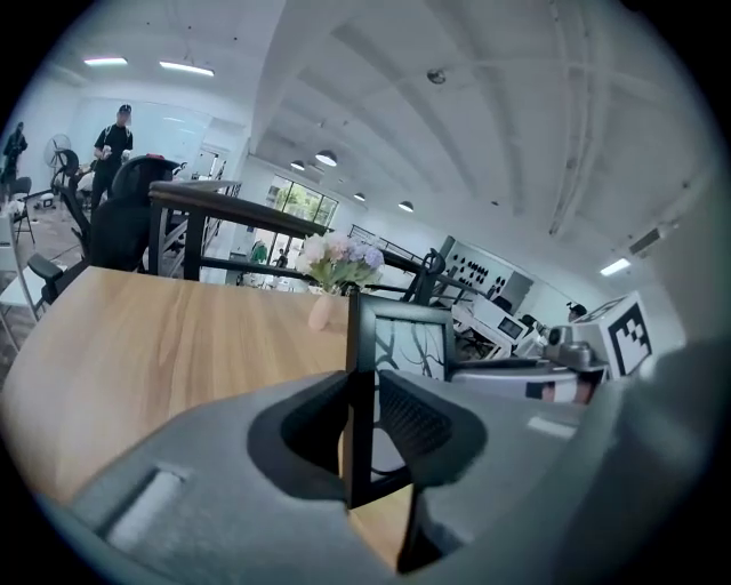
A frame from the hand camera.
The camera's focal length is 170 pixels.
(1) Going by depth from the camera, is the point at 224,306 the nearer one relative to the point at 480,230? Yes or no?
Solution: yes
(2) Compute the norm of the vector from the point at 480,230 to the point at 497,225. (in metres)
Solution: around 0.55 metres
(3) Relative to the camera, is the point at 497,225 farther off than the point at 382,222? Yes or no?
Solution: no
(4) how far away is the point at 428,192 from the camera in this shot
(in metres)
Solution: around 5.63 metres
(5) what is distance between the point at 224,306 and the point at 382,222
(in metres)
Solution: around 7.14 metres
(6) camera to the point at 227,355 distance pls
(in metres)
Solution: around 0.29 metres
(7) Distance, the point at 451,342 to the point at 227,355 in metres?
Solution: around 0.41 metres
